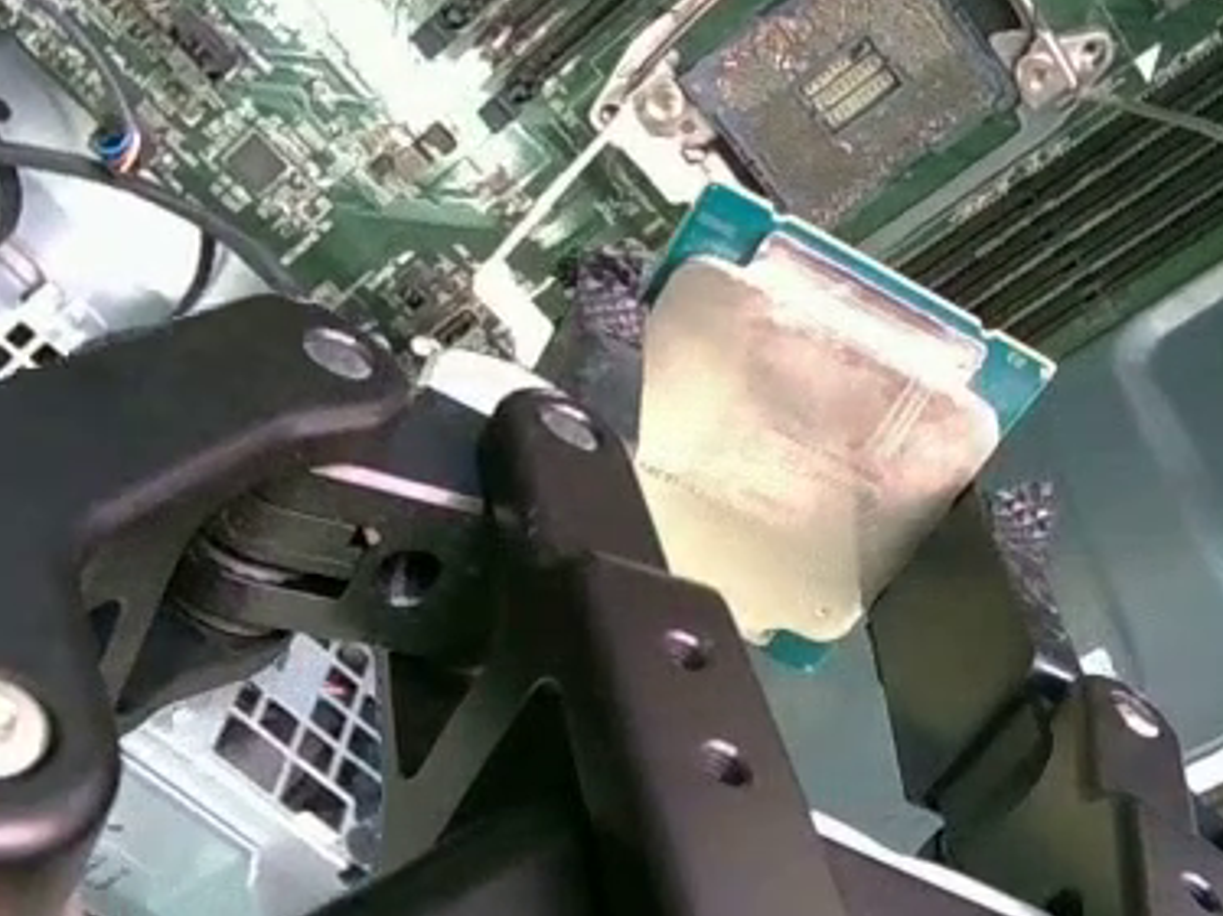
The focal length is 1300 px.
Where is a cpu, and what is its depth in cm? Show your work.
Position in the image: (813, 441)
Edges: (643, 351), (937, 520)
Span in the image = sqrt((937 - 643)^2 + (520 - 351)^2) = 339 px
True span: about 4.0 cm
Distance = focal length * true span / span in the image = 1300 * 4.0 / 339 = 15.3 cm
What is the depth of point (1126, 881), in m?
0.092
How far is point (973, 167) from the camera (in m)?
0.301
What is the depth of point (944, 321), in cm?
14.2
